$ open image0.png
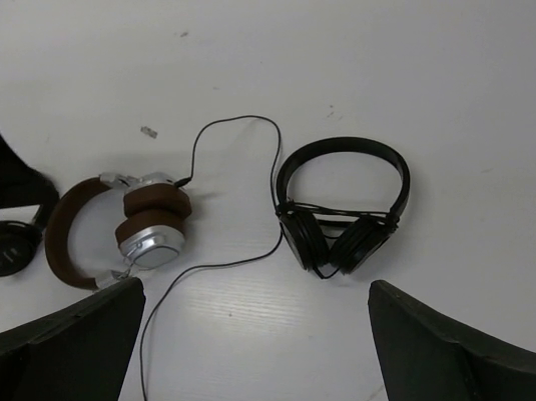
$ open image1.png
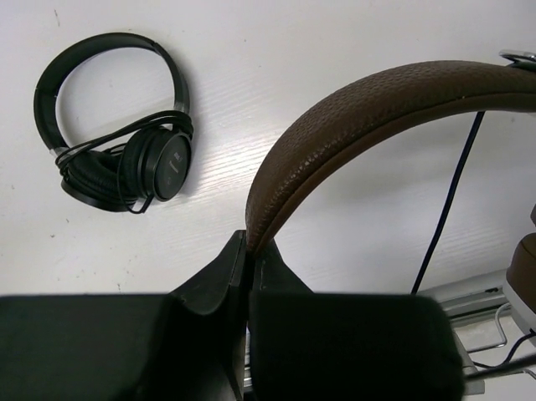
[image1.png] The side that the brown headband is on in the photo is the right.
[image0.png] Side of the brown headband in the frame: left.
